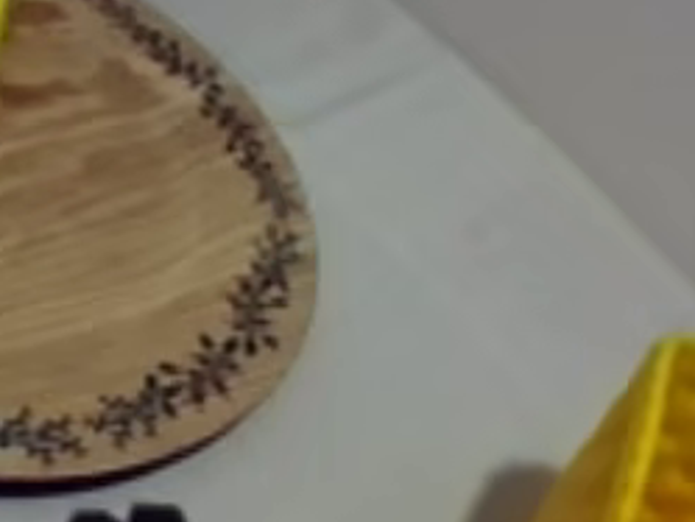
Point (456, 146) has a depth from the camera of 60.3 cm.
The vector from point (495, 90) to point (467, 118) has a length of 5.8 cm.
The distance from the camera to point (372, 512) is 38.9 cm.
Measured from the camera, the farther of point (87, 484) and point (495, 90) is point (495, 90).
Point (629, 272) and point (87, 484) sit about 38.5 cm from each other.
